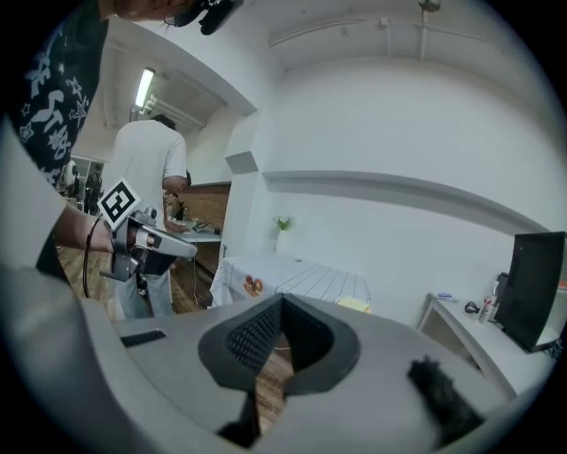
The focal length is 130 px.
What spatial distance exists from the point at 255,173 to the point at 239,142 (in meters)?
0.380

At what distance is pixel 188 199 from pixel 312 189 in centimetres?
270.8

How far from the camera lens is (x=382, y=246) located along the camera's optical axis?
82.2cm

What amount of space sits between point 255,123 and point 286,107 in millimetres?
403

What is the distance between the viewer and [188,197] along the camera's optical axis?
8.257 feet

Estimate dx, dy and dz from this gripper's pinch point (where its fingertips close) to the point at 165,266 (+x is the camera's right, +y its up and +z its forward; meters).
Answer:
(-0.217, -0.024, 0.091)

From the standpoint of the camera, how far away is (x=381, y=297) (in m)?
0.787

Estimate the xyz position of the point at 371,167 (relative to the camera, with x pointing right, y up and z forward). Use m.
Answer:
(0.580, 0.390, 0.756)

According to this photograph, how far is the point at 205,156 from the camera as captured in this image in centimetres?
210.3

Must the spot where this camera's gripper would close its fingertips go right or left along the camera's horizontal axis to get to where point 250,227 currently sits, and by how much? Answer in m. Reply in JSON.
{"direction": "left", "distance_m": 0.315}

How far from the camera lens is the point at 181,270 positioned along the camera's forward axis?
179.5 cm

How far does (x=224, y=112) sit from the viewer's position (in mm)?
2032

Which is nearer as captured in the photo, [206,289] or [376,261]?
[376,261]

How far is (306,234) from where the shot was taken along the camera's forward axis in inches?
44.27

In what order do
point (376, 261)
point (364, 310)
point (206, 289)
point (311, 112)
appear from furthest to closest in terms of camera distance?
1. point (206, 289)
2. point (311, 112)
3. point (376, 261)
4. point (364, 310)

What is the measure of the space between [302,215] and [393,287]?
3.017ft

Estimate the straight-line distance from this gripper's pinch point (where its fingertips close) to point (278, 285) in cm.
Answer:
51.7

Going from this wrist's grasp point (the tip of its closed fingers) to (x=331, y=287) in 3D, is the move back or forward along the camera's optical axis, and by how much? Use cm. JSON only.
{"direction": "forward", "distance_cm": 53.7}

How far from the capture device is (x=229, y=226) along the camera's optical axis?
53.90 inches

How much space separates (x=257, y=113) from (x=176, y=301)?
7.156 feet

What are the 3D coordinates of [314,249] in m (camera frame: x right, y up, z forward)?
(0.247, -0.198, 1.085)

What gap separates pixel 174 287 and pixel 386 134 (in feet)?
8.703

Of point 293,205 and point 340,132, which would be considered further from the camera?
point 293,205

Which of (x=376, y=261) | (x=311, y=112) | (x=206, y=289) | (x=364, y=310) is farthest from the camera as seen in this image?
(x=206, y=289)

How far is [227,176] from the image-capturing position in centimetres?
164.7

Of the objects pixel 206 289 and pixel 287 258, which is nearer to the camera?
pixel 287 258

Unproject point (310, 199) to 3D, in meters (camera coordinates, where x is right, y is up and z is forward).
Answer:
(0.225, 0.222, 1.126)
